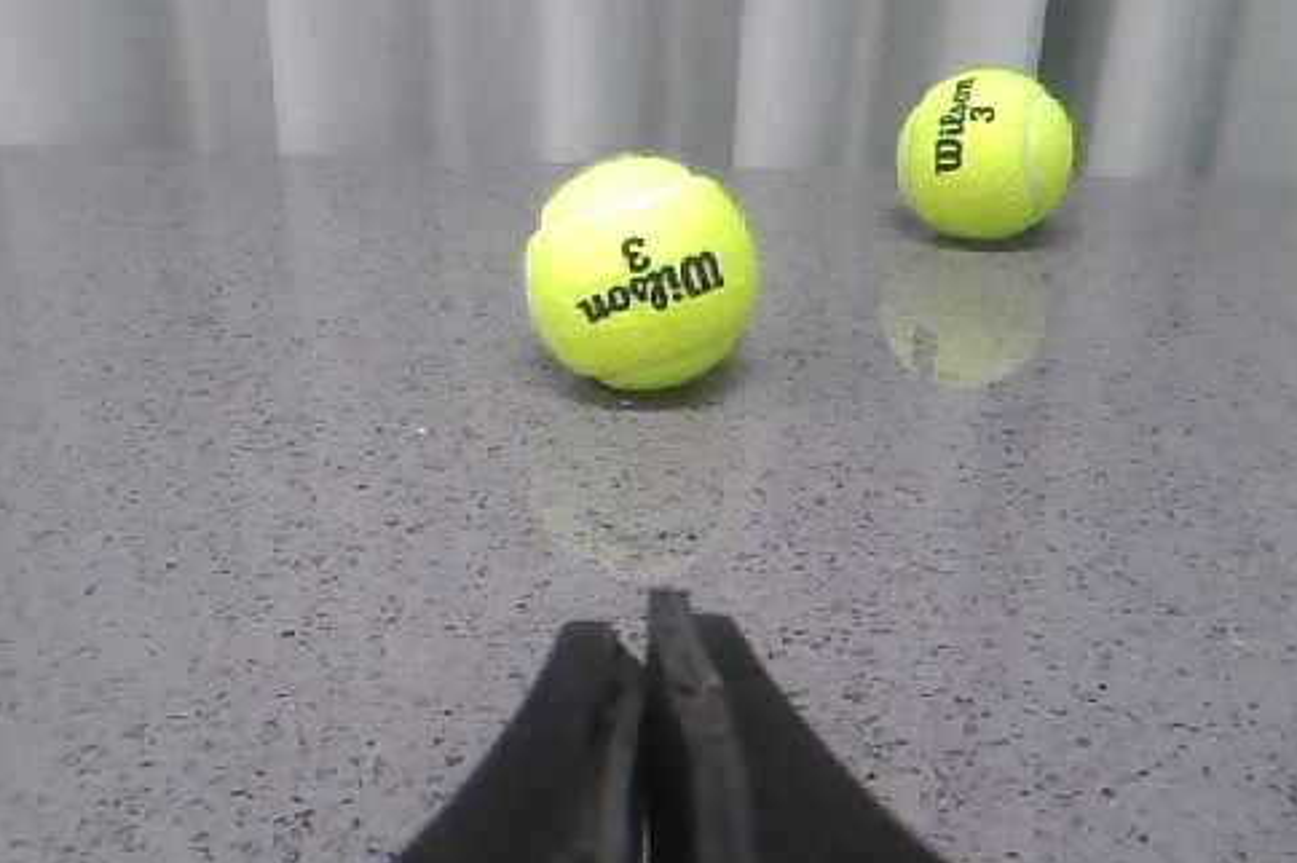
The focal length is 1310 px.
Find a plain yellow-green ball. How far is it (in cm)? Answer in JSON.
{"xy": [987, 143], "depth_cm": 50.2}
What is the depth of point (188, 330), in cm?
43.0
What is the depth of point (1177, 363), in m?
0.420
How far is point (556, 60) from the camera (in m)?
0.635
